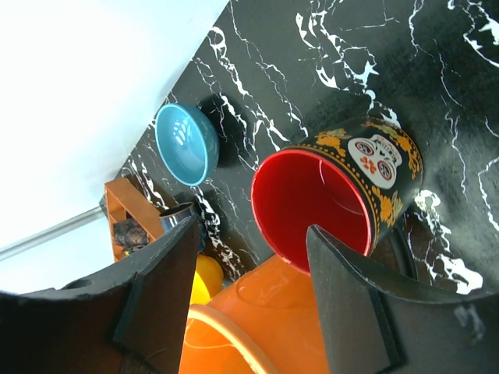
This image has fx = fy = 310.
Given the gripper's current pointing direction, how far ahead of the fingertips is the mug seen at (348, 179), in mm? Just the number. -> 45
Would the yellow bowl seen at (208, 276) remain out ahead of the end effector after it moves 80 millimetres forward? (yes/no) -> yes
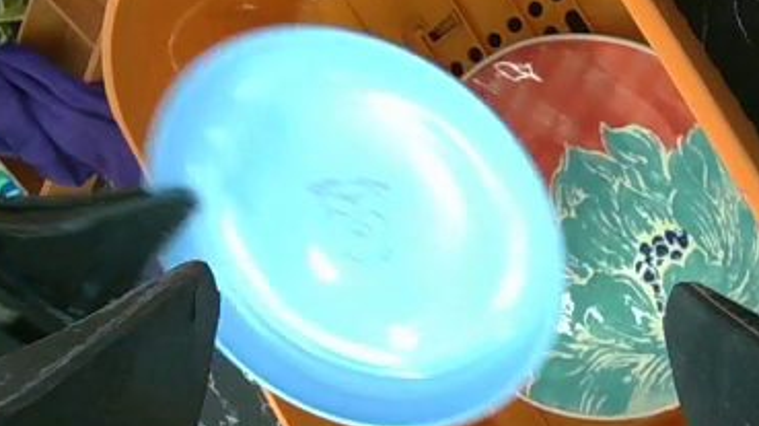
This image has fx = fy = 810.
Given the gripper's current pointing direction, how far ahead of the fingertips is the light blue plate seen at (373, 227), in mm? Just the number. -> 147
